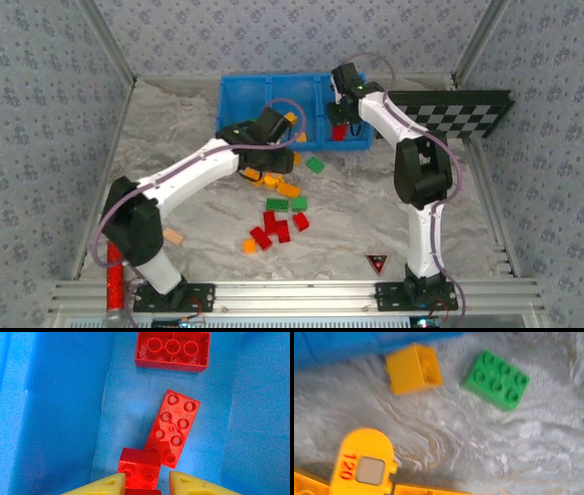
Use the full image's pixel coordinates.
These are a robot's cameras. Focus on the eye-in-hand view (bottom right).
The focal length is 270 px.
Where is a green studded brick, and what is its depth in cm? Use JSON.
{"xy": [496, 379], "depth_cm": 22.1}
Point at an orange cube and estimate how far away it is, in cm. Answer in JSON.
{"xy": [414, 369], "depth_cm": 20.2}
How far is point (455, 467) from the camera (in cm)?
23.5
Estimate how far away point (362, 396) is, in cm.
22.4
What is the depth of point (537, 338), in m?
0.246
